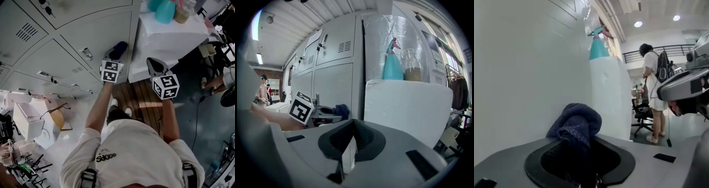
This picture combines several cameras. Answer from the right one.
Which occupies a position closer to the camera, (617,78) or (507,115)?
(507,115)

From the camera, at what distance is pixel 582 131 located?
0.084 metres

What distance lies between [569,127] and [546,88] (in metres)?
0.052

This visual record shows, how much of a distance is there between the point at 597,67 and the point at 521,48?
0.164 meters

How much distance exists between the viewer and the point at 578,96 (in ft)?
0.439

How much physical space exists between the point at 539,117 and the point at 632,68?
20.308 feet

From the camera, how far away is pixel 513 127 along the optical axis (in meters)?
0.047

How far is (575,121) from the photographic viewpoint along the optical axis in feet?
0.301

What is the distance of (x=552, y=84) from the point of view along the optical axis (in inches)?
3.53

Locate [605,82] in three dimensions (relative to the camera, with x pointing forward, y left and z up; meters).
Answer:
(0.186, -0.033, 0.027)

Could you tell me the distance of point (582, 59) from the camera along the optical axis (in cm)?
14.8

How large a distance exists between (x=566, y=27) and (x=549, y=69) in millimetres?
97

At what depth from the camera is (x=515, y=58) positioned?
51 millimetres

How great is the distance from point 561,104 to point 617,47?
622.6 cm

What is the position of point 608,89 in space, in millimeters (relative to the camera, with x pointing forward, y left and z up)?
(185, -39, 10)

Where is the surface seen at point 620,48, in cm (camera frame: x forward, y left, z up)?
(502.6, -205.8, 312.8)

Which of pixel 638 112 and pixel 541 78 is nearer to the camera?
pixel 541 78

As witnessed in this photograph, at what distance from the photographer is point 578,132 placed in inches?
3.21

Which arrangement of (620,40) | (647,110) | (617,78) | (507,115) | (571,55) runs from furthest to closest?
1. (620,40)
2. (647,110)
3. (617,78)
4. (571,55)
5. (507,115)

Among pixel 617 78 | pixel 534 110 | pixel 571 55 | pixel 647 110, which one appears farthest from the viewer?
pixel 647 110

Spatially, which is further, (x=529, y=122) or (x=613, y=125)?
(x=613, y=125)

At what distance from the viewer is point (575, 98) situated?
12.6 centimetres

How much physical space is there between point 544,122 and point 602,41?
358 mm
